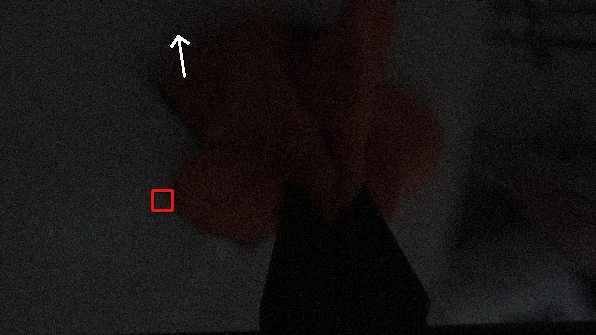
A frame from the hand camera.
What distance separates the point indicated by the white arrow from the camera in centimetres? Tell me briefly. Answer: Close to 17.8cm.
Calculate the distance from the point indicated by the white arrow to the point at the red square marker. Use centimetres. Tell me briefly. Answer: 10.1cm or so.
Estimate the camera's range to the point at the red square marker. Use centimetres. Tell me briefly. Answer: Roughly 18.9cm.
